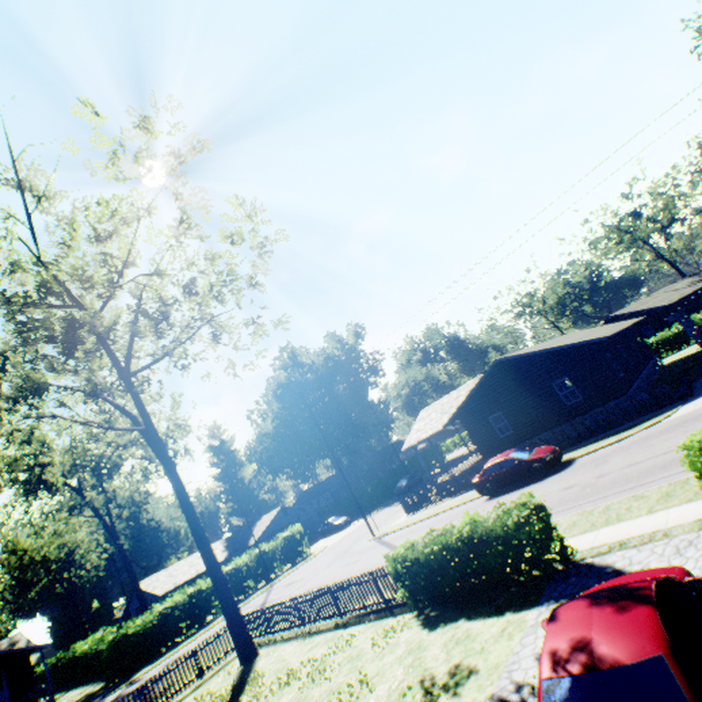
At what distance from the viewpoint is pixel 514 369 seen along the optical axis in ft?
99.0

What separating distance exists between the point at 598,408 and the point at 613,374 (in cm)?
225

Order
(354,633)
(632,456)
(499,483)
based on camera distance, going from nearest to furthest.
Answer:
(354,633) → (632,456) → (499,483)

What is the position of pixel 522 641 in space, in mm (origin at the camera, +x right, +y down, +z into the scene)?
(3411, 5834, 9119)

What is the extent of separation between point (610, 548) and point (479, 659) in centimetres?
426

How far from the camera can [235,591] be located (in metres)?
37.9

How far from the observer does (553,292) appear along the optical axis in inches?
3137

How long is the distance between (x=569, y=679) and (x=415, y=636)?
8.48 m

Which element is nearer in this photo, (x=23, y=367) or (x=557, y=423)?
(x=23, y=367)

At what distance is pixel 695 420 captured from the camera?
18014 mm

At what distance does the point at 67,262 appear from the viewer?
15943mm

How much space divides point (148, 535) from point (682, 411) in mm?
78080

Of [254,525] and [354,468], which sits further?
[354,468]

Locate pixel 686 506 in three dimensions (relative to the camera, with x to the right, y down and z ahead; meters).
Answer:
(7.98, 3.69, 10.99)

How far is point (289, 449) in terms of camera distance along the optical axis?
76.4 meters

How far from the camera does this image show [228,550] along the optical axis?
178 feet

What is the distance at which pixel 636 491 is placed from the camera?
1403 cm

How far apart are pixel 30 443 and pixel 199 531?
30466mm

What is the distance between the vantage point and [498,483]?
2420 cm

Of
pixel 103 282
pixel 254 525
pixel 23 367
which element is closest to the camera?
pixel 103 282

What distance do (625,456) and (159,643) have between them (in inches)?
1328

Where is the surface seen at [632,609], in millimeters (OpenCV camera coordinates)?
(3153, 2907, 5182)
